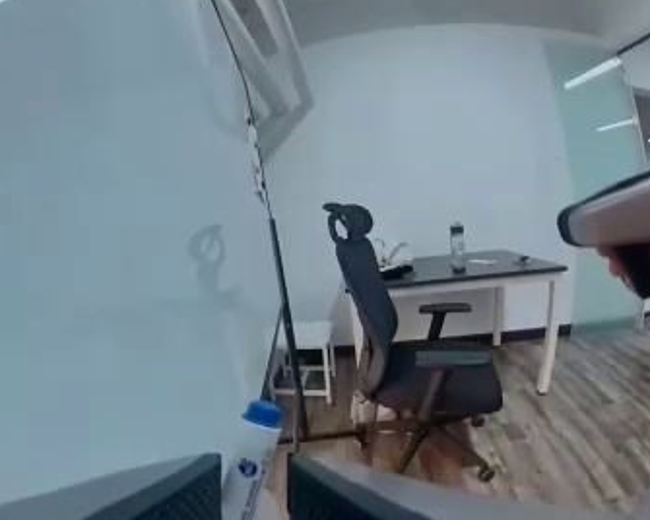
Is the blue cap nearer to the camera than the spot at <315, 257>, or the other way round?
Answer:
blue cap
